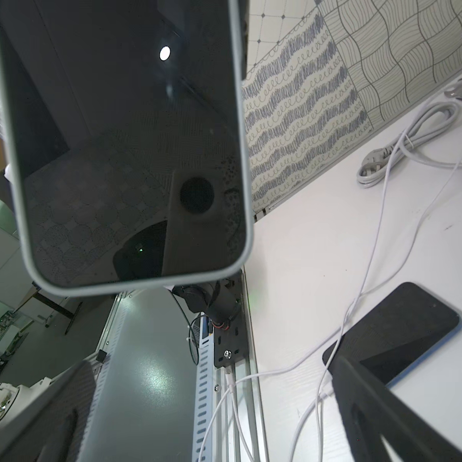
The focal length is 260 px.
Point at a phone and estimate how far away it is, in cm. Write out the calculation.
Position in the image: (118, 77)
Opposite edges: (5, 149), (244, 137)
Size in the image = sqrt((244 - 5)^2 + (149 - 137)^2) = 239 px
Physical size: about 7.2 cm
Distance = focal length * physical size / size in the image = 260 * 7.2 / 239 = 7.8 cm
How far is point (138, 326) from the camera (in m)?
0.754
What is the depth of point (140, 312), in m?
0.799
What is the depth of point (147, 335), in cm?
68.9
